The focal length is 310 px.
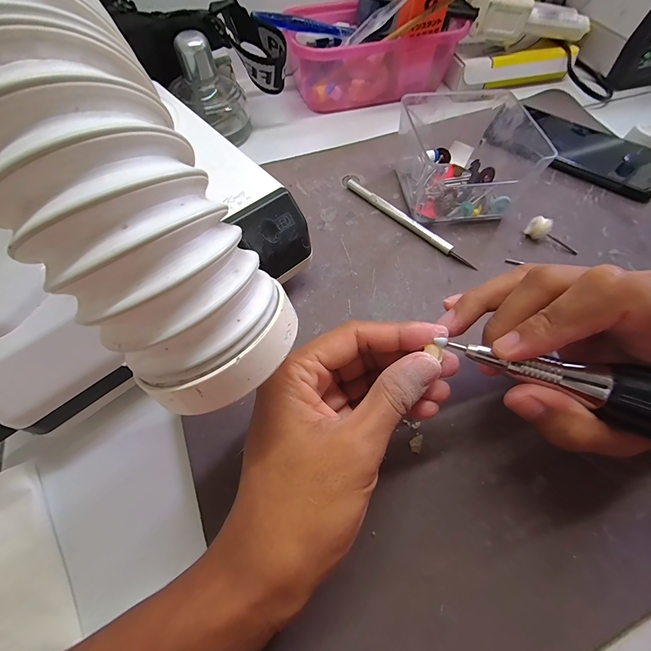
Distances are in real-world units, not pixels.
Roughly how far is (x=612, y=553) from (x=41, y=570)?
28.9cm

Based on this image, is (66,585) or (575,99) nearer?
(66,585)

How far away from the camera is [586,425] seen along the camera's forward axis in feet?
0.411

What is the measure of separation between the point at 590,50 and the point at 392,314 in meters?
0.458

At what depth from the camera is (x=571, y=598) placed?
5.97 inches

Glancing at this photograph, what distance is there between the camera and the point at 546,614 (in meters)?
0.148

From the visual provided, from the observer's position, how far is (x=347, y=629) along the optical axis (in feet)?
0.484

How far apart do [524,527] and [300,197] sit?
0.954 ft

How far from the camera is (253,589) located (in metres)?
0.108

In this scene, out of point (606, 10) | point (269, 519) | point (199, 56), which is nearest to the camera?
point (269, 519)

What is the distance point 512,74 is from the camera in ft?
1.224

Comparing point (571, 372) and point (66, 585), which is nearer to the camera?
point (571, 372)

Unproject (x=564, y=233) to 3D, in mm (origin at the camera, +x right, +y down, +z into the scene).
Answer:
(207, -80, 270)

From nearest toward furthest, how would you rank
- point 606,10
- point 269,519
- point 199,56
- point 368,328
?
point 269,519 → point 368,328 → point 199,56 → point 606,10

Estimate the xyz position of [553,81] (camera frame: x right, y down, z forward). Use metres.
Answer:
(0.282, -0.302, 0.386)

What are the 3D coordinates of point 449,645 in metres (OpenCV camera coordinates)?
(0.057, 0.147, 0.143)

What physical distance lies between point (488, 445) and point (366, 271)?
0.146 m

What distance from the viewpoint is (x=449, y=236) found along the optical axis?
26.6cm

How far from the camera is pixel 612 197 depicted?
0.962ft

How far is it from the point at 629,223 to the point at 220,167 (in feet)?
1.135

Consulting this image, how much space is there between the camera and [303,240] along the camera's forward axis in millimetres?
205

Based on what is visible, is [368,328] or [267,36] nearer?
[368,328]

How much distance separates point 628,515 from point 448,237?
8.35 inches
